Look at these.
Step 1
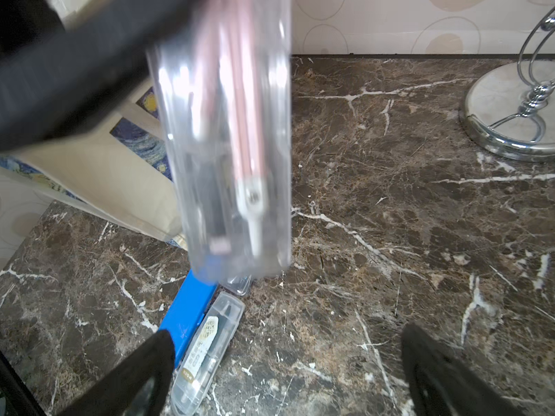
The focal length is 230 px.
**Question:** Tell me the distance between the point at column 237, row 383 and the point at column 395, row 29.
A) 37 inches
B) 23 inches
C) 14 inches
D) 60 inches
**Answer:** B)

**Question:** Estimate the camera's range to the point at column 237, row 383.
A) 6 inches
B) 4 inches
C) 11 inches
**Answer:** C)

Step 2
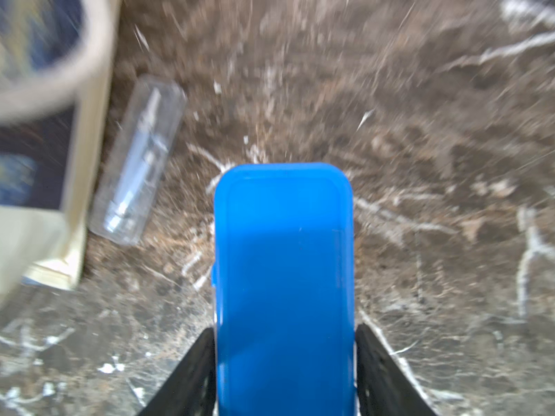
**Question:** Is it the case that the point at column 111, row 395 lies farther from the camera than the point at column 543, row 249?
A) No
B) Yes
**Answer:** B)

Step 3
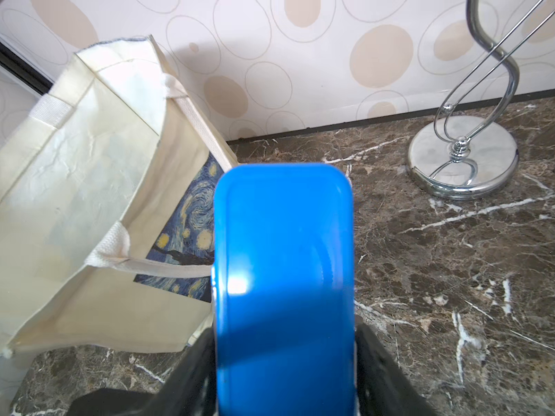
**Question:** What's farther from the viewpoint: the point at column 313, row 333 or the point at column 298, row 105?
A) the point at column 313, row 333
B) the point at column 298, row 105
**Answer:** B)

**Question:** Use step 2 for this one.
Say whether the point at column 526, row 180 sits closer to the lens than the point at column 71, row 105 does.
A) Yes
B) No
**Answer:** A)

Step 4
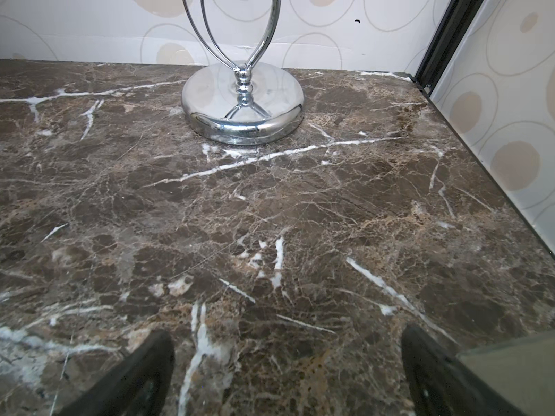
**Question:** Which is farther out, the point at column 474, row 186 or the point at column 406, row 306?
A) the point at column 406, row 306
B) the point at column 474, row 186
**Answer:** B)

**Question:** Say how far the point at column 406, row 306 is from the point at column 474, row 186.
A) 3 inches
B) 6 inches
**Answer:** B)

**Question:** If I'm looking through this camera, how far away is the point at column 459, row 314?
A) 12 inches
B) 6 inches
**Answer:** B)

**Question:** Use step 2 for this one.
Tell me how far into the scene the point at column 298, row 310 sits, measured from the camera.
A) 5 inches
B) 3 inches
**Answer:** B)

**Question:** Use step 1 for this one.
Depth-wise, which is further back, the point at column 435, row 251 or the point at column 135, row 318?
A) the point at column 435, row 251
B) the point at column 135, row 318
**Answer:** B)

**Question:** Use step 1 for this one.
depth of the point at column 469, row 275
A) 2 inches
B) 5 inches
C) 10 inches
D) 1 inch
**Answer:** C)

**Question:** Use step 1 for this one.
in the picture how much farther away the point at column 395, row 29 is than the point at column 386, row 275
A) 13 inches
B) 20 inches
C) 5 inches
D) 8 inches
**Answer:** C)

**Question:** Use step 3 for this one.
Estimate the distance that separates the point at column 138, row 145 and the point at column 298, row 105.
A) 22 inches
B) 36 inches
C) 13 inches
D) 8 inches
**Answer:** C)

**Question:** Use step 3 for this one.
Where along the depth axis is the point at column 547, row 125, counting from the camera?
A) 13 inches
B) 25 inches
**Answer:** A)

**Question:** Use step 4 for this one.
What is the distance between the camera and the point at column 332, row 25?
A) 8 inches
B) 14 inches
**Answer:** B)

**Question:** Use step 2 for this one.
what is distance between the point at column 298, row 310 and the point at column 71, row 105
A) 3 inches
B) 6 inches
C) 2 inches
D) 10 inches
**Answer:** D)

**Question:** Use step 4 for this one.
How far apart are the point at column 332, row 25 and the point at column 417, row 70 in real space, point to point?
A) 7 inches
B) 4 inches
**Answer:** A)

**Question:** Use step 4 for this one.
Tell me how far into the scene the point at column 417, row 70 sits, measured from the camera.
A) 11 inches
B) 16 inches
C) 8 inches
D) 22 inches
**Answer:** B)

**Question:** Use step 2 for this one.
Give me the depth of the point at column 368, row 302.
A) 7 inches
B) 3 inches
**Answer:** A)

